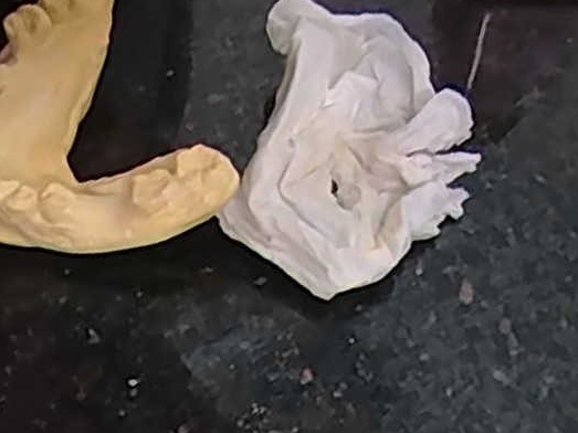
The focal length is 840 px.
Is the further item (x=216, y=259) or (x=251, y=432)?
(x=216, y=259)

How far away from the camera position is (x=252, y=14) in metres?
0.238

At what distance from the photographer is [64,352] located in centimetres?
17.0

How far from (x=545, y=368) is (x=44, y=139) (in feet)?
0.398

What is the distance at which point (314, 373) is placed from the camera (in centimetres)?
16.8

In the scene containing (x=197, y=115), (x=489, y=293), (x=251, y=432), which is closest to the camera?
(x=251, y=432)

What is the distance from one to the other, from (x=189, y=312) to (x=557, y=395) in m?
0.078

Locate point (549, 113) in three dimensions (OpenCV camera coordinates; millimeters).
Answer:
(69, -27, 221)

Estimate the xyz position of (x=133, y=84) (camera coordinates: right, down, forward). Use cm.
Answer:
(-4.0, -3.4, 21.8)

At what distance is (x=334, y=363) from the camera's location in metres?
0.170

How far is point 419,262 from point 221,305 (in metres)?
0.045

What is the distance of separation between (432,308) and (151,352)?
60mm

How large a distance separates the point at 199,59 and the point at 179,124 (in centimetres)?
2.4

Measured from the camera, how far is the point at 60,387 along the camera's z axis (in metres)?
0.165

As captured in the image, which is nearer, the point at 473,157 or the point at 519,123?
the point at 473,157

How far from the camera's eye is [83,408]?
0.162 m

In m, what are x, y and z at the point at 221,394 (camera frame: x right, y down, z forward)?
(-0.013, 0.035, 0.164)

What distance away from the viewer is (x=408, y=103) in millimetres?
198

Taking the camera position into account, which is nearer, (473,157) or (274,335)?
(274,335)

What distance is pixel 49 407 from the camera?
0.531 feet

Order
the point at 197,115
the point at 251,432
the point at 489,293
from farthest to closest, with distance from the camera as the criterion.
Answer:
the point at 197,115 → the point at 489,293 → the point at 251,432

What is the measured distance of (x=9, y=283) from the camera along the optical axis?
179mm
